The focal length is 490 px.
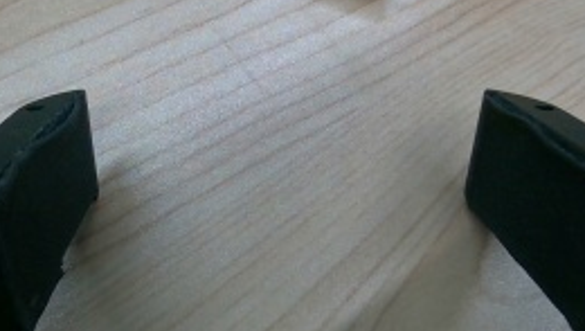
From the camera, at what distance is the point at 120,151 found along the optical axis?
104 mm

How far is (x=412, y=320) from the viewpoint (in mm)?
98

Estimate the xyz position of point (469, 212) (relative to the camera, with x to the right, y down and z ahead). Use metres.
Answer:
(0.037, 0.010, 0.107)

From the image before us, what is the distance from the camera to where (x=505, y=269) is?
103 millimetres

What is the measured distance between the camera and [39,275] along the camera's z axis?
71 mm

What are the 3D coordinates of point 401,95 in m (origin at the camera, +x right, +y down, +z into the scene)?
(0.025, -0.016, 0.115)

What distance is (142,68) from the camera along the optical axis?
11.1cm

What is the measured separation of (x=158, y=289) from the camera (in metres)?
0.095

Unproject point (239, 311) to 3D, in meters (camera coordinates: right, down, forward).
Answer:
(-0.010, 0.028, 0.095)

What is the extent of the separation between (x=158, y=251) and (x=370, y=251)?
43mm

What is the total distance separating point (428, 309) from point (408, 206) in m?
0.021

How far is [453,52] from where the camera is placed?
0.394 feet

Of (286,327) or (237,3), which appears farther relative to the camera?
(237,3)

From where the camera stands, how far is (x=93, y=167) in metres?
0.091

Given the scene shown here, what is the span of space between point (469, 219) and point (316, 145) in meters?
0.035

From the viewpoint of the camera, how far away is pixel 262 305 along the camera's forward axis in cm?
9.6

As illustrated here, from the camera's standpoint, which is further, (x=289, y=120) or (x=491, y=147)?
(x=289, y=120)

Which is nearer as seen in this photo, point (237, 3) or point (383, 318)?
point (383, 318)

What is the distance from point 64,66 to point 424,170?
85mm

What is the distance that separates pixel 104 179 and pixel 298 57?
52 mm

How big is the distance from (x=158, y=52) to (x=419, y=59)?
62 millimetres
